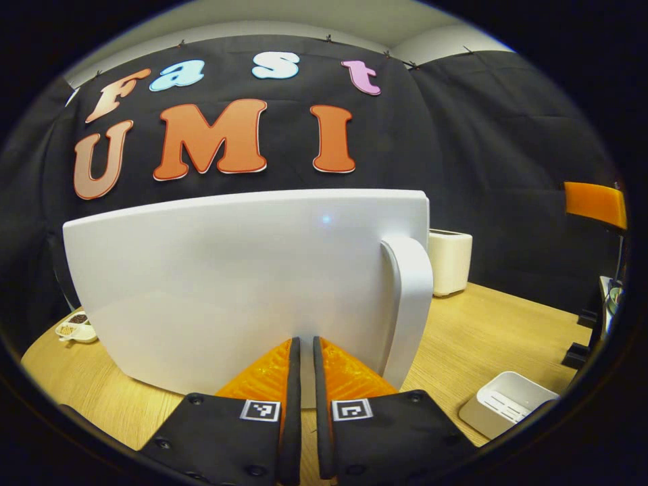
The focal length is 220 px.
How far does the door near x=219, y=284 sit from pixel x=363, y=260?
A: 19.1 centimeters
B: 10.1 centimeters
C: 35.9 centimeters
B
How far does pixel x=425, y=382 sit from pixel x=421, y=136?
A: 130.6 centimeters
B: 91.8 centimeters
B
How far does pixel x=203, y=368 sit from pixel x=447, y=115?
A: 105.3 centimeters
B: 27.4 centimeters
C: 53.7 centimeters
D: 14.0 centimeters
A
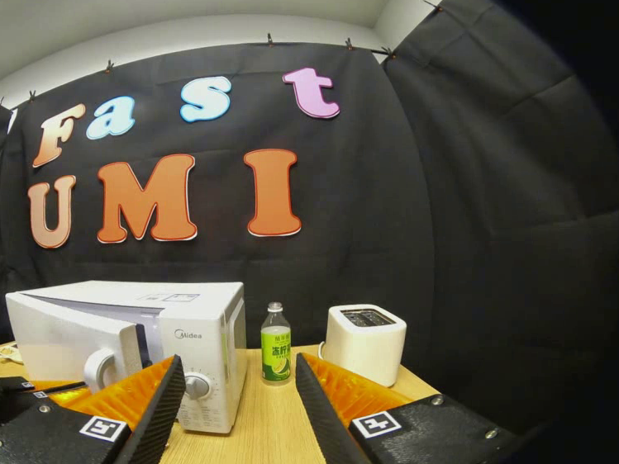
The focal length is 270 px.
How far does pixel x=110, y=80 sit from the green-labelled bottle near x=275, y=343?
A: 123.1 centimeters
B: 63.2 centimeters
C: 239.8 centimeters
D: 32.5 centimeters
A
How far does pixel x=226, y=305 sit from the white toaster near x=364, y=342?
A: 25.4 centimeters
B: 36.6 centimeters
A
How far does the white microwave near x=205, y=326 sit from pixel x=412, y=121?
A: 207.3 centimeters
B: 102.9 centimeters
B
